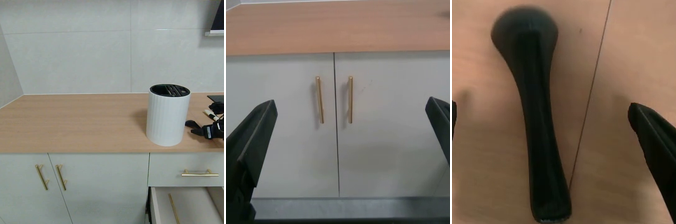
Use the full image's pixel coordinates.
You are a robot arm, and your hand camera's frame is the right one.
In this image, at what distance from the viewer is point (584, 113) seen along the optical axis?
167 mm

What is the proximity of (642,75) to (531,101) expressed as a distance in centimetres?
8.3

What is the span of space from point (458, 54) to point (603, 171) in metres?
0.136

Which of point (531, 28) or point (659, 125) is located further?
point (531, 28)

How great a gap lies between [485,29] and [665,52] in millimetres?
136

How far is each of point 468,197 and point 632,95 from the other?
0.436 feet

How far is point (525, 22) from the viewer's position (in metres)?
0.163

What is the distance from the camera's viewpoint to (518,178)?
15.1cm

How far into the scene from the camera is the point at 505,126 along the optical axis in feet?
0.525

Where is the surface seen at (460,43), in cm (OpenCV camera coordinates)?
(-7.9, -5.3, 16.7)

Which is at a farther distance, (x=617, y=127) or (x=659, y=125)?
(x=617, y=127)

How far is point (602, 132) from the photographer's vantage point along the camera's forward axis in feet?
0.547

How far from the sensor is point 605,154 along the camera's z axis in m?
0.163

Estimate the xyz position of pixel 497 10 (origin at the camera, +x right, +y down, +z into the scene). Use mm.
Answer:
(-52, -80, 174)

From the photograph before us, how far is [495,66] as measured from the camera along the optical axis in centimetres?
16.7

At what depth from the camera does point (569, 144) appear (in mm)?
162
